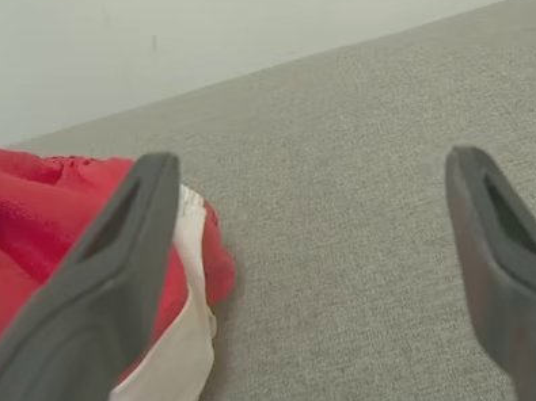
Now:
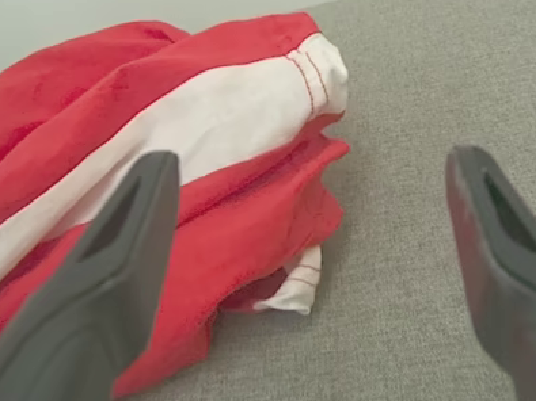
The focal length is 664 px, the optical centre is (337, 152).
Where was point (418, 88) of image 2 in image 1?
[293, 162]
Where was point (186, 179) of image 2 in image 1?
hidden
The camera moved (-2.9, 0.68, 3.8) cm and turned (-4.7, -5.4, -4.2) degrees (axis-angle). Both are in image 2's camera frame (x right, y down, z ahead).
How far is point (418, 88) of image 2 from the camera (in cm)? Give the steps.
Same point in image 1: (293, 162)
Lens distortion: small
Without the rotation = (293, 162) rotated by (4.7, 5.4, 4.2) degrees = (357, 107)
Parallax in x = 357 - 418 = -61 px
Pixels from centre = 357 - 337 = 20 px
Depth = (focal length * move right - pixels from centre * move ahead) / parallax = (664 * (-2.9) - 20 * 3.8) / (-61) = (-1925.6 - 76) / (-61) = -2001.6 / (-61) = 32.8 cm
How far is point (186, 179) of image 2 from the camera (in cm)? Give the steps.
Same point in image 1: hidden, so can't triangulate
Depth by eye ≈ 23.1 cm
